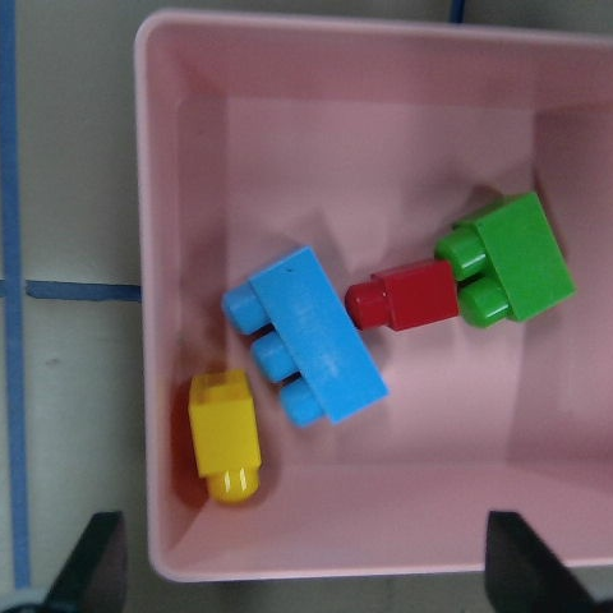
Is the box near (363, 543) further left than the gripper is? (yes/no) No
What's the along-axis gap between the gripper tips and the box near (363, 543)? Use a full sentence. The approach depth from the fingertips to the box near (363, 543) is about 123 millimetres.
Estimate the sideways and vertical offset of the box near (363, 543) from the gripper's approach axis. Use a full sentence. The in-plane displacement from the gripper axis to the box near (363, 543) amounts to 35 millimetres right and 72 millimetres down.
